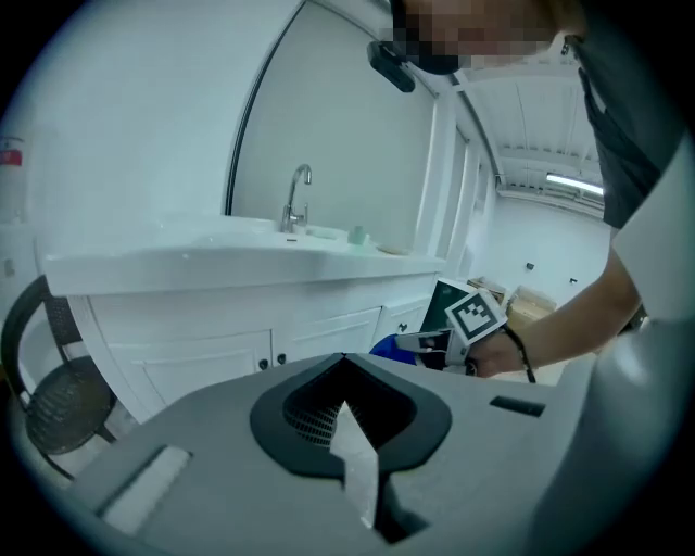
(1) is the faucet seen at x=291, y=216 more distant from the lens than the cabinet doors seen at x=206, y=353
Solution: yes
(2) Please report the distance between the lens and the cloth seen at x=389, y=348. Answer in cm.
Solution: 30.2 cm
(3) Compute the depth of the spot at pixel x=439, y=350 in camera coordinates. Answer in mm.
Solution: 236 mm
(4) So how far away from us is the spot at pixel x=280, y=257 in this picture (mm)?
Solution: 228 mm
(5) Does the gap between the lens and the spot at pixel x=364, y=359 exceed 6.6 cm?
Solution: yes
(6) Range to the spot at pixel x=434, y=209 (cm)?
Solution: 149.0 cm
